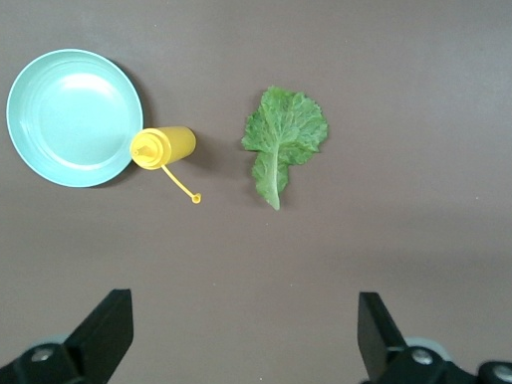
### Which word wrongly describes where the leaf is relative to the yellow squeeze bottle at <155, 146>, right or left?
left

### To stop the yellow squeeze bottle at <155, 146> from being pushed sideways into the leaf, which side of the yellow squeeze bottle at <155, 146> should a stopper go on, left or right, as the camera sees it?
right

